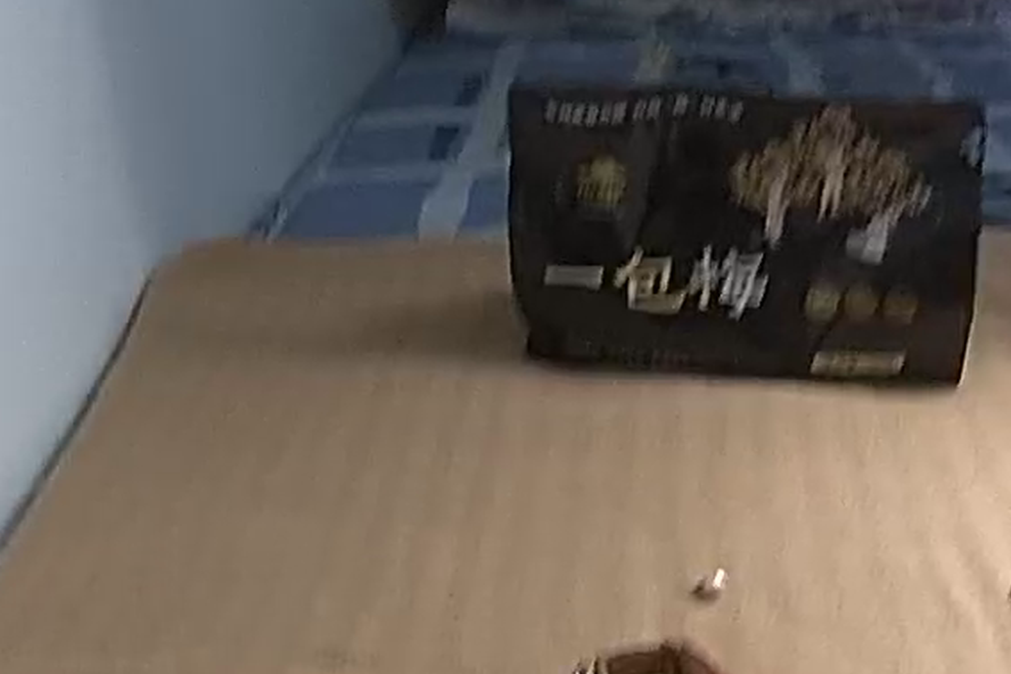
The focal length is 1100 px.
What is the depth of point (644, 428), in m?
0.527
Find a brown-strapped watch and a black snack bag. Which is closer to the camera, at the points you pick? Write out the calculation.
Brown-strapped watch: at (658, 669), depth ~ 39.0 cm
Black snack bag: at (678, 225), depth ~ 53.5 cm
Compare the depths: 39.0 < 53.5
Answer: brown-strapped watch
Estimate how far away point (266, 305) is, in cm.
62.9
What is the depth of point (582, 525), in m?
0.468
